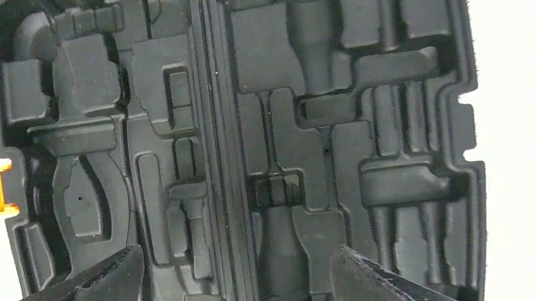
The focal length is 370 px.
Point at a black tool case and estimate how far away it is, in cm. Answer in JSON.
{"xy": [251, 127], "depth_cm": 23.2}
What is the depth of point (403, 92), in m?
0.23
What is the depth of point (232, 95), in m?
0.23
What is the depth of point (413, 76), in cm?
22.4
